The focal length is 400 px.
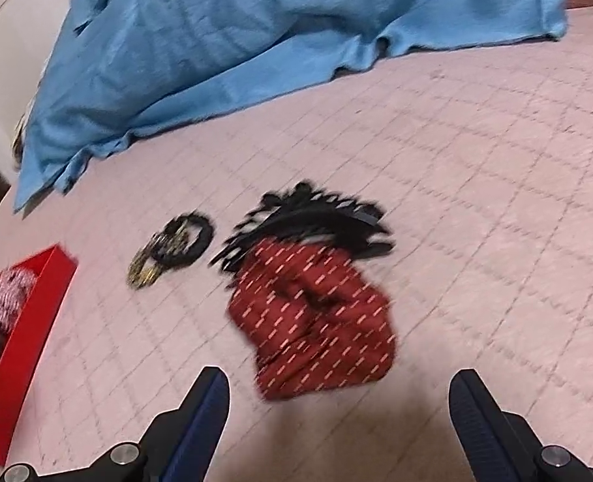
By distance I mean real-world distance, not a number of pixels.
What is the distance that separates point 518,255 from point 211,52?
476mm

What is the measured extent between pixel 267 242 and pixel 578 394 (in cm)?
17.7

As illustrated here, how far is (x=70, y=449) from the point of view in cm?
21.7

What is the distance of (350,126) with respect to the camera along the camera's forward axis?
344mm

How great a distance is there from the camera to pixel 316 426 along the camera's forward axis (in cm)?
17.0

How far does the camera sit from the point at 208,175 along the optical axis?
1.283ft

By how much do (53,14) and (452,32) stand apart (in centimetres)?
98.7

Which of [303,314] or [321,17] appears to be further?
[321,17]

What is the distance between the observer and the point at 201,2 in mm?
459

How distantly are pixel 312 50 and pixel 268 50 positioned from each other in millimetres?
61

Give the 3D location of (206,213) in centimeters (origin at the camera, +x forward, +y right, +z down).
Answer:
(34.4, -7.9, -2.4)

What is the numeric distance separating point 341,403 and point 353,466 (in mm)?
32

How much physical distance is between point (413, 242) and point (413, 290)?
0.112ft

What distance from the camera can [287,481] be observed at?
155 mm

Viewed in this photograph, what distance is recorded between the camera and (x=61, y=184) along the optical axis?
595 millimetres

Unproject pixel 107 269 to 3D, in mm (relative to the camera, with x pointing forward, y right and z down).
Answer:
(357, -184, 24)

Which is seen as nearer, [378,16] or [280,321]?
[280,321]

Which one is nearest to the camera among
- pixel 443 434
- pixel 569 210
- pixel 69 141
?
pixel 443 434

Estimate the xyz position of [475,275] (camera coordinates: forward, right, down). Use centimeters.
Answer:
(19.0, 9.1, 1.7)

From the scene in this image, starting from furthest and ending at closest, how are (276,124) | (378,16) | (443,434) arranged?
1. (378,16)
2. (276,124)
3. (443,434)

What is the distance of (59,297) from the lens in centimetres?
35.6

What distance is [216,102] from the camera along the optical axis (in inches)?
20.39
